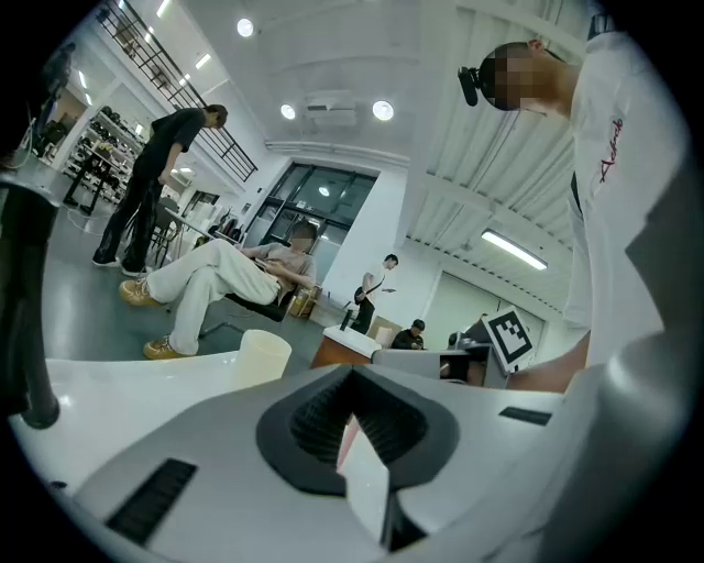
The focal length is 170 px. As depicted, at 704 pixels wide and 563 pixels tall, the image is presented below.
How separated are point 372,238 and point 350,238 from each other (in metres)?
0.53

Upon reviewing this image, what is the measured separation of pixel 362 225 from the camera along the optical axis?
3.93 m

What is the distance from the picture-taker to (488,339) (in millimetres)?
139

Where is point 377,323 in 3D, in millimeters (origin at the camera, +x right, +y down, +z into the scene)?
(577, 992, 3421)

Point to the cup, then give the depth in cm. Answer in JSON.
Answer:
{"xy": [263, 354], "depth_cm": 22.8}

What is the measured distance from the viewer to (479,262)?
303.6 cm

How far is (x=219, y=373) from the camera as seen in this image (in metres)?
0.21

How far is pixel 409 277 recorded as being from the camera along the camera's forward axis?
3.54m

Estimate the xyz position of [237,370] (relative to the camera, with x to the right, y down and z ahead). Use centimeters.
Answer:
(-19.3, 15.8, 22.8)

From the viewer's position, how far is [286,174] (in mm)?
5211

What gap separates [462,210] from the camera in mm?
2097

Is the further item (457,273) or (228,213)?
(228,213)

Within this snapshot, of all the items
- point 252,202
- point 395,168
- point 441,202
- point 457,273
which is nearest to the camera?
point 441,202

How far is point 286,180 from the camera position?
521.0 cm

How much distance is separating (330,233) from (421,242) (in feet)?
7.88

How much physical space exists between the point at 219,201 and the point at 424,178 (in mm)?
6789

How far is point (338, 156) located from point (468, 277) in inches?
199.00
